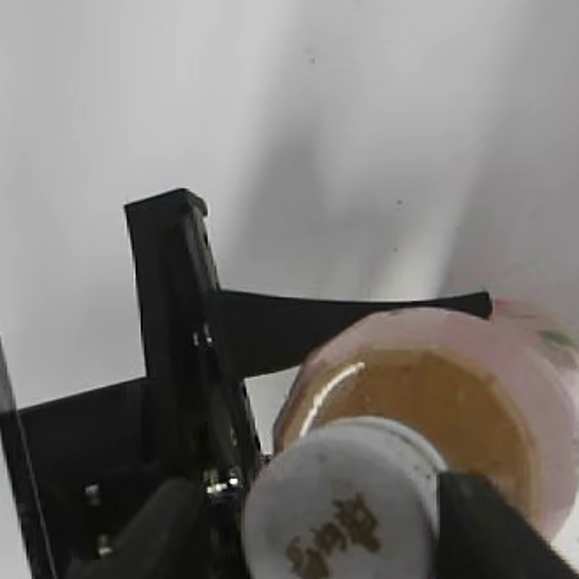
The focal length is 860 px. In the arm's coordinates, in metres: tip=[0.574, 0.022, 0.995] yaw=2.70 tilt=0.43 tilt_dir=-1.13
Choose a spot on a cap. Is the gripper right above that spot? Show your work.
Cap: at (340, 527)
Going straight down, the gripper lands at: (323, 539)
Gap right in the image ≈ 0.002 m
Gap up in the image ≈ 0.002 m
Image right, in the arm's axes = (cos(yaw), sin(yaw)) = (cos(2.70), sin(2.70)) = (-0.904, 0.427)
Image up, in the arm's axes = (-sin(yaw), cos(yaw)) = (-0.427, -0.904)
Move = gap right × image right + gap up × image up = 0.002 × (-0.904, 0.427) + 0.002 × (-0.427, -0.904) = (-0.003, -0.001) m
Goal = tip + move = (0.574, 0.022) + (-0.003, -0.001) = (0.571, 0.021) m
Distance to move = √((-0.003)² + (-0.001)²) = 0.003 m
Lined up (within 0.02 m)? 0.003 < 0.02, so yes
